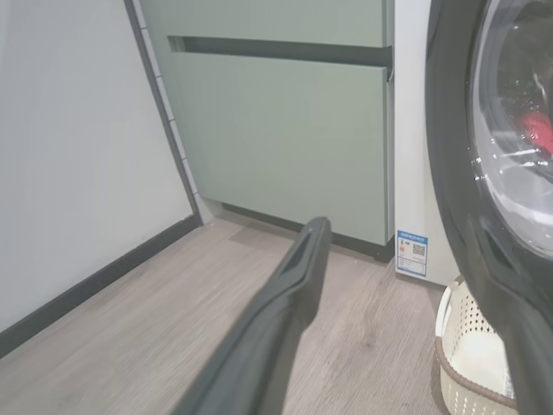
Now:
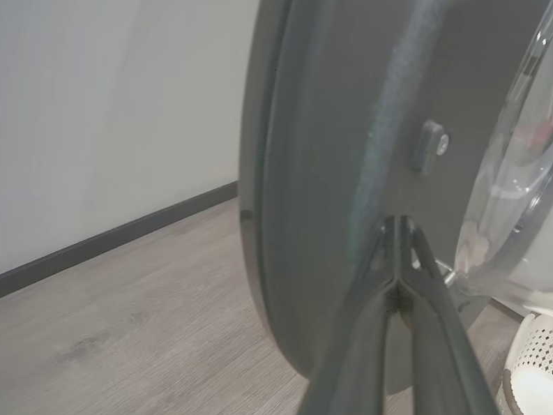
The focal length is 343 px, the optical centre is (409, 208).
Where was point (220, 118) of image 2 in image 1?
[117, 178]
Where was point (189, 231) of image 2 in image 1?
[108, 301]
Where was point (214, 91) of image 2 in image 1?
[102, 152]
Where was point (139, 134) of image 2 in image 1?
[29, 213]
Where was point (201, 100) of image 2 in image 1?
[90, 164]
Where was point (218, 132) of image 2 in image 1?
[118, 193]
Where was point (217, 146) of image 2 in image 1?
[121, 207]
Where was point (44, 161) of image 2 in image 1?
out of view
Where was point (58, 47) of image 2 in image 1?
out of view
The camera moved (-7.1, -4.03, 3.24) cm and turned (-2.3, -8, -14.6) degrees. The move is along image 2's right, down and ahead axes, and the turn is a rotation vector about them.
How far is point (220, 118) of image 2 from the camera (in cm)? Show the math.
Match in image 1: (117, 178)
Lens distortion: too large to triangulate
Depth by eye ≈ 84.7 cm
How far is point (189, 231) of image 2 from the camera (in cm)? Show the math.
Match in image 1: (108, 301)
Lens distortion: too large to triangulate
Depth by eye ≈ 79.6 cm
